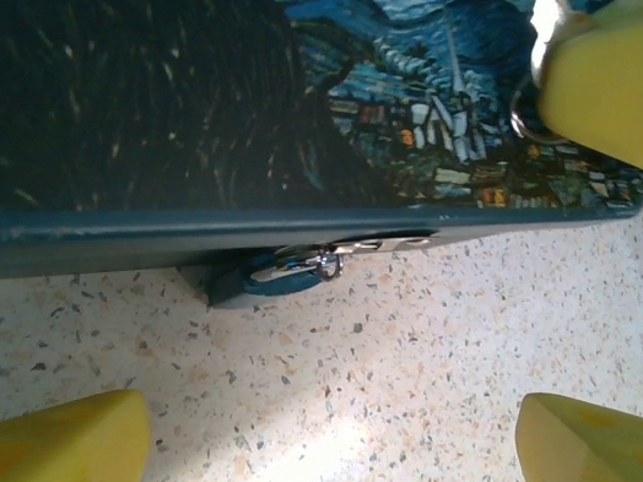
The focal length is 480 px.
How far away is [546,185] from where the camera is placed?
94 mm

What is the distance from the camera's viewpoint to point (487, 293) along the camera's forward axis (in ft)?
0.639

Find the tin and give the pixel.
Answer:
(118, 96)

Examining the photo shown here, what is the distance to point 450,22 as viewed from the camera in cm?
8.6

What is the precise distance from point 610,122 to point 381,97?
1.54 inches

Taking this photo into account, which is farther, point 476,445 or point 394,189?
point 476,445

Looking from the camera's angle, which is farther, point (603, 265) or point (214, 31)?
point (603, 265)

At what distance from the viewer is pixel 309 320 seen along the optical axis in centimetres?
14.9

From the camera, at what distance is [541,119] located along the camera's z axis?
0.089 m

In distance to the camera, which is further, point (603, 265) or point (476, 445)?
point (603, 265)

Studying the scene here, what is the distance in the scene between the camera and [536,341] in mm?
207

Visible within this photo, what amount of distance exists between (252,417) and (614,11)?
0.127m

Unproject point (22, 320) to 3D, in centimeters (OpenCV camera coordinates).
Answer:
(-6.9, 1.8, 10.9)

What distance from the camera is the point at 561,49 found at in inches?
3.16

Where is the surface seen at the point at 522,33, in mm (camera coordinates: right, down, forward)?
(41, -42, 96)

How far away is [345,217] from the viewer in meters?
0.069

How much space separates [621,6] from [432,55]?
40 millimetres

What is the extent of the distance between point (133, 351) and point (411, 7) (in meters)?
0.101

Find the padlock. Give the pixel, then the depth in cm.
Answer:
(246,283), 11.4 cm
